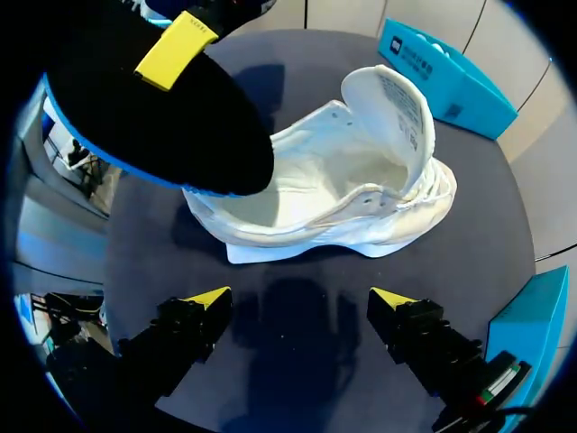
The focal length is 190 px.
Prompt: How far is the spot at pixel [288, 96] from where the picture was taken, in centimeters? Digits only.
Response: 28.1

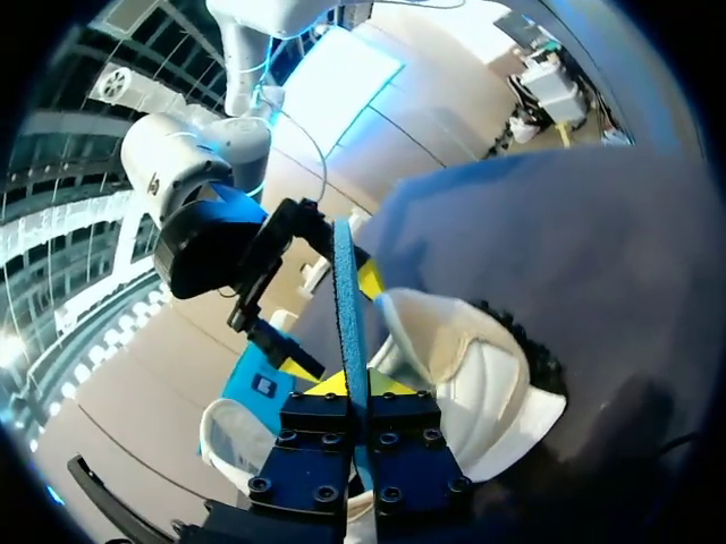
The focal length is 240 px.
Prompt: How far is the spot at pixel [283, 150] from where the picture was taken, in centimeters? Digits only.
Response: 191.6

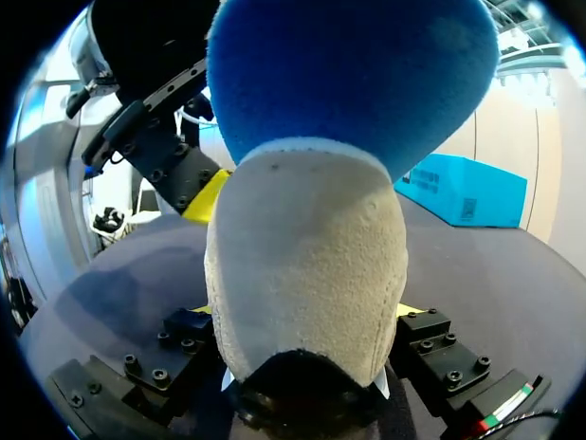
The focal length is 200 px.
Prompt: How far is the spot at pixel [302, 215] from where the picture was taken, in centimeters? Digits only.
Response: 5.0

